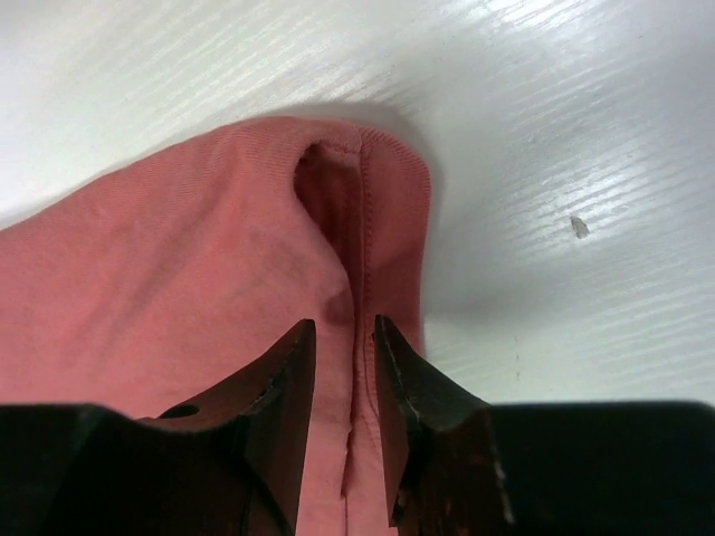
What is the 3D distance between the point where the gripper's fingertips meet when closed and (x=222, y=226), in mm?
55

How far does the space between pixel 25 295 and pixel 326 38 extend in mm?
166

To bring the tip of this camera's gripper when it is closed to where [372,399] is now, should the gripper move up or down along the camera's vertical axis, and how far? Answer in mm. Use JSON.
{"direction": "down", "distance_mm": 30}

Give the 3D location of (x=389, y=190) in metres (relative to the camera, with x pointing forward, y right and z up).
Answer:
(0.139, 0.009, 0.025)

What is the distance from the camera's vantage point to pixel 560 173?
0.128 meters

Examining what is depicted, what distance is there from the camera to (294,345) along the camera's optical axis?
0.377 feet

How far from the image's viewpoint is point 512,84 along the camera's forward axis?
12.2cm

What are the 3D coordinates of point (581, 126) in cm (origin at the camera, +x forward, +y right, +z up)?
(12.2, 6.2, 4.0)

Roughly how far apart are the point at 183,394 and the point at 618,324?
170mm

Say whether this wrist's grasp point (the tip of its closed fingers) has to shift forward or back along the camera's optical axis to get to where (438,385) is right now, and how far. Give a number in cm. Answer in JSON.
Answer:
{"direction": "back", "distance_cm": 6.1}

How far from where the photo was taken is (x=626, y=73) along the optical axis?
0.115m

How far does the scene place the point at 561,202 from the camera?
0.131m

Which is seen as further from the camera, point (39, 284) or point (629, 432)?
point (39, 284)

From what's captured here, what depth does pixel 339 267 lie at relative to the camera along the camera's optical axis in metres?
0.149

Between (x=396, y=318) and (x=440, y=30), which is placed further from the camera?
(x=396, y=318)

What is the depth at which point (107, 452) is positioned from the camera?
35 mm

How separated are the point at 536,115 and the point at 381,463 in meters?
0.139

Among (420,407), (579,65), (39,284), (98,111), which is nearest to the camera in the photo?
(420,407)

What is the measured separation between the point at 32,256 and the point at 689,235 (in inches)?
9.24

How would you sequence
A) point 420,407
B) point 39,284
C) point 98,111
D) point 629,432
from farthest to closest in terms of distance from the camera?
point 39,284 → point 98,111 → point 420,407 → point 629,432

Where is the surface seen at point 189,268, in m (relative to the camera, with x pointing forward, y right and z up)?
(0.165, -0.064, 0.001)

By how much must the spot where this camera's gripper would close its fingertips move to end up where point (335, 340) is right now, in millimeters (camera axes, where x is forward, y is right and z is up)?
(13, -4, -6)

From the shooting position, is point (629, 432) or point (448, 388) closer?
point (629, 432)

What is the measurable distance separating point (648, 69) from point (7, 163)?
0.730 ft

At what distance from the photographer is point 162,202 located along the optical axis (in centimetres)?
15.5

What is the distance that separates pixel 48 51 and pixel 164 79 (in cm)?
4.5

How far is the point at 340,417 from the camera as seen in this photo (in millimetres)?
173
